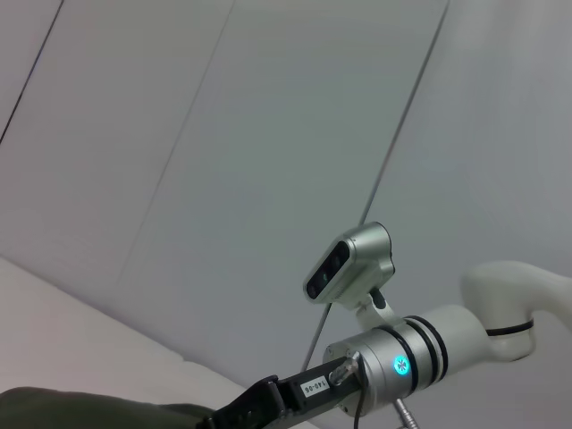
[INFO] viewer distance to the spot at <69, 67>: 1134 mm
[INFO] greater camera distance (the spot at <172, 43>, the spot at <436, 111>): the spot at <172, 43>
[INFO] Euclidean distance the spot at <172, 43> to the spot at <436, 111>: 523 mm
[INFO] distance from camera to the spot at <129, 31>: 1099 mm
